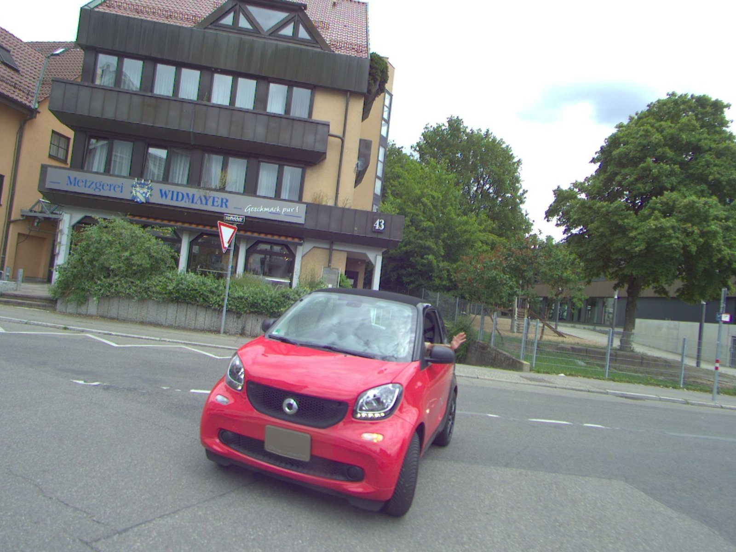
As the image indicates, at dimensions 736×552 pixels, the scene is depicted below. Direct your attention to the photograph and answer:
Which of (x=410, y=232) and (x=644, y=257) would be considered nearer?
(x=644, y=257)

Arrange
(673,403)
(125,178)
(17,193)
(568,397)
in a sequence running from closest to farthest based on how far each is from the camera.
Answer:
(568,397) → (673,403) → (125,178) → (17,193)

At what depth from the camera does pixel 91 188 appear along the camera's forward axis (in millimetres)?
14999

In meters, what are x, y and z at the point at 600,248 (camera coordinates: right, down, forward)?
(9.16, -1.04, 18.22)

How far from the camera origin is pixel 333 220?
16127mm

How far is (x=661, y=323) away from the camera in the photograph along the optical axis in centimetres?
3129

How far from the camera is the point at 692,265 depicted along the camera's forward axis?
63.8 feet

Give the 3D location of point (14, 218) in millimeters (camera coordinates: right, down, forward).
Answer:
(-15908, -2491, 20042)

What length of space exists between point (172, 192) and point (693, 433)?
49.9ft

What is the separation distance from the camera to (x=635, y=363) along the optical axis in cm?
1819

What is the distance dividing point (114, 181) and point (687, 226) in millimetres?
18906

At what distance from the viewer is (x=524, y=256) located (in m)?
16.4

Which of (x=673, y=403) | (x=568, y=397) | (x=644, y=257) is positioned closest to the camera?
(x=568, y=397)

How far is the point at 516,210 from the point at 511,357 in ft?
65.5

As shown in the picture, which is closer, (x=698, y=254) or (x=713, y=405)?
(x=713, y=405)

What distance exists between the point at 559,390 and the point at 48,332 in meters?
11.4

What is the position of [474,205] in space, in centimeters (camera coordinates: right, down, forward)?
(745, -474, 3233)

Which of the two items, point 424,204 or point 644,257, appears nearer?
point 644,257

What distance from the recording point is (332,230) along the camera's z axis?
16.1 metres

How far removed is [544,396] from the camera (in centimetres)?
943

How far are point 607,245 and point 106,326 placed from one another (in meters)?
17.5

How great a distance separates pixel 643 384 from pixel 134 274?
15.3m

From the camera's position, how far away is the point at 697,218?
15.3 m
